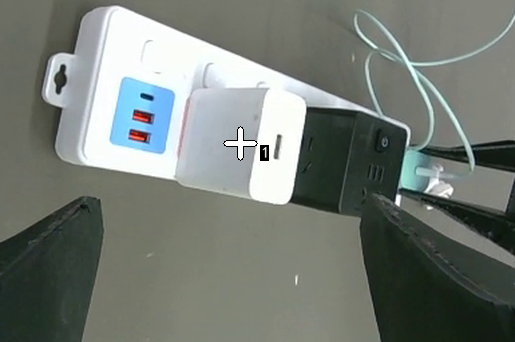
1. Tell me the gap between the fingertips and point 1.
10.1 cm
